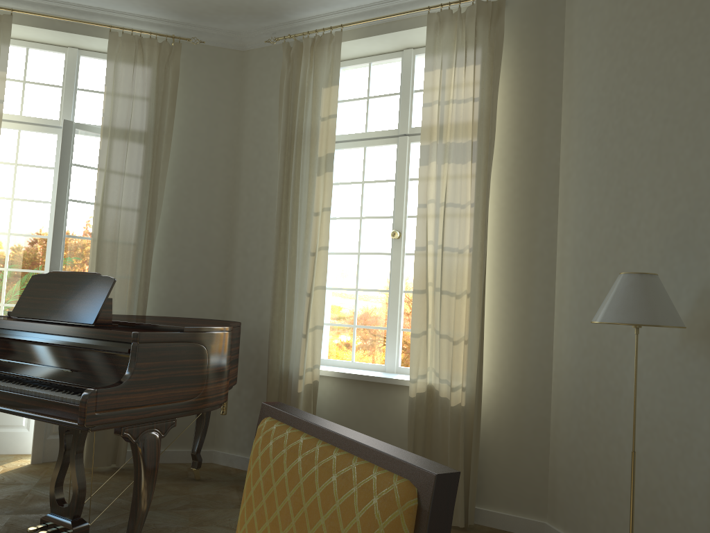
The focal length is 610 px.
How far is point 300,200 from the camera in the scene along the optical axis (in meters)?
4.69

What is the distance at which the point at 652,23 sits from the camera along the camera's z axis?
3.19 meters

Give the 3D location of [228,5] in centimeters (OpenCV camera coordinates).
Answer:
(-98, -201, 475)

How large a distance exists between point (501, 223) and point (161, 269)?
275 centimetres

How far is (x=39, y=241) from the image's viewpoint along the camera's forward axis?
510cm

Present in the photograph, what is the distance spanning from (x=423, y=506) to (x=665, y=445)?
8.09 ft

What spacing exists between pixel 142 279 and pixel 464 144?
2663 mm

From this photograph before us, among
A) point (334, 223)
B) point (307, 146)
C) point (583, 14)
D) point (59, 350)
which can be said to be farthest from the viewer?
point (334, 223)

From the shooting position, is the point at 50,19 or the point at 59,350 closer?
the point at 59,350

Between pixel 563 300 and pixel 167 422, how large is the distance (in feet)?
7.83

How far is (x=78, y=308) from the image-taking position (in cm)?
322

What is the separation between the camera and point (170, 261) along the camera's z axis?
16.6 feet

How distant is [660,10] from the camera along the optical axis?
315 centimetres

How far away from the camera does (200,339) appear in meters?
3.20

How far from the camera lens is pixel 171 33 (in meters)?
5.13

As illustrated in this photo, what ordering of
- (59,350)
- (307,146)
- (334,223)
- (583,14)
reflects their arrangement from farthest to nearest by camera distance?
(334,223)
(307,146)
(583,14)
(59,350)

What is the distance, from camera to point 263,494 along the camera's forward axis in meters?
1.26

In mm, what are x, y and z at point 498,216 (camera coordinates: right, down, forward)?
(948, -333, 4073)

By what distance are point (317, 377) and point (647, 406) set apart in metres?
2.24

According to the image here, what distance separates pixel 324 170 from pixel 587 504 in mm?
2781

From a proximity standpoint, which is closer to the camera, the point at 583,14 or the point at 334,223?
the point at 583,14

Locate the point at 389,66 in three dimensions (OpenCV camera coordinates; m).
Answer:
(0.28, -1.61, 4.95)

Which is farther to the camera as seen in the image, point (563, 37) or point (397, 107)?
point (397, 107)
